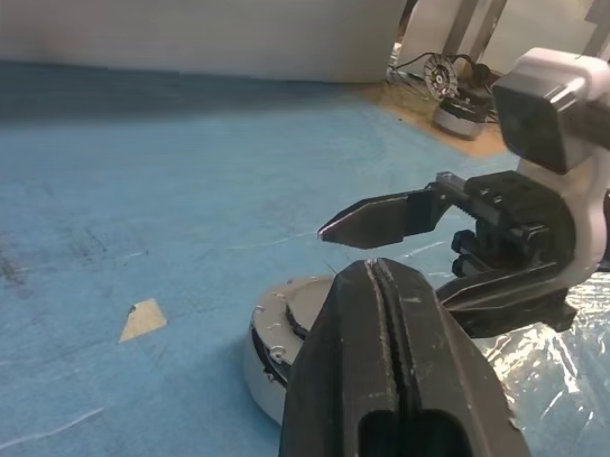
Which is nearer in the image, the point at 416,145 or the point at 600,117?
the point at 600,117

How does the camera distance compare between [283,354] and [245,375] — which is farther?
[245,375]

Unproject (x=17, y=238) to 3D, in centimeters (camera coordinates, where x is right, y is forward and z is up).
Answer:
(-18.9, 29.6, -0.6)

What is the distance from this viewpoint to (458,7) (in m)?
0.940

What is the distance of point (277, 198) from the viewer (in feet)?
1.374

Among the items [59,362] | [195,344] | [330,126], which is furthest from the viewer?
[330,126]

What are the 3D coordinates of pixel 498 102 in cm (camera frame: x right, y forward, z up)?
(8.6, 19.3, 5.6)

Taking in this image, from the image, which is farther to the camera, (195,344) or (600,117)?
(195,344)

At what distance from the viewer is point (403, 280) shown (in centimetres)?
8.5

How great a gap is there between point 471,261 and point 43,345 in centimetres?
22.6

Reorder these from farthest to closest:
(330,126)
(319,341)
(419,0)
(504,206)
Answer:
(419,0)
(330,126)
(504,206)
(319,341)

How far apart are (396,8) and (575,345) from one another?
26.86 inches

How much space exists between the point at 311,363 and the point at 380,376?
0.012 metres

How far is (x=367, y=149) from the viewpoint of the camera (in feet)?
1.929

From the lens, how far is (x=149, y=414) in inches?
8.38

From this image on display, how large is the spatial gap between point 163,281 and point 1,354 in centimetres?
9.4

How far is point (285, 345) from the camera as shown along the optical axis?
20.6 centimetres

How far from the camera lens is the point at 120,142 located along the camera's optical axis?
44.0 cm

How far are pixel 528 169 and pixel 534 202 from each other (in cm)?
1.8

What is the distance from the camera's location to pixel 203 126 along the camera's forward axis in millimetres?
522

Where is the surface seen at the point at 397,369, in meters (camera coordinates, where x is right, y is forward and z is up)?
(0.014, 0.066, -0.021)

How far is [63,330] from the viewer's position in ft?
0.799

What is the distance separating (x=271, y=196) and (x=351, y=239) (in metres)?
0.212
